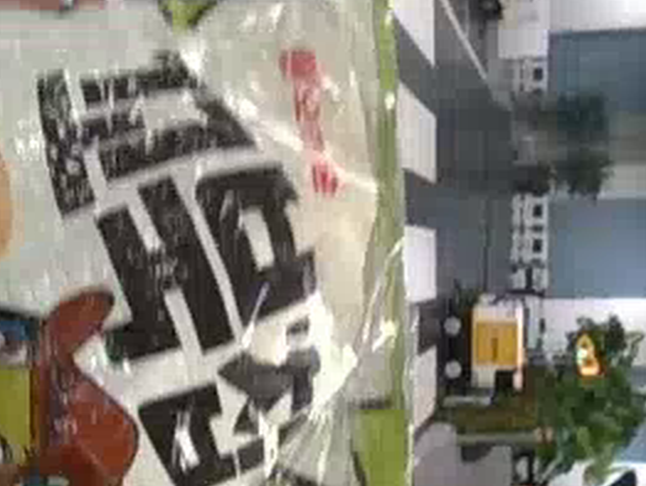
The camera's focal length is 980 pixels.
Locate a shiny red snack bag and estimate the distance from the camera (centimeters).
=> I don't see the shiny red snack bag anywhere in the frame.
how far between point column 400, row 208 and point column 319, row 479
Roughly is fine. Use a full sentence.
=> The estimated distance from point column 319, row 479 to point column 400, row 208 is 8 cm.
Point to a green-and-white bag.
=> column 102, row 262
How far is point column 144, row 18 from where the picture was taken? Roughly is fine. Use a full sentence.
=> The picture puts point column 144, row 18 at a depth of 25 cm.
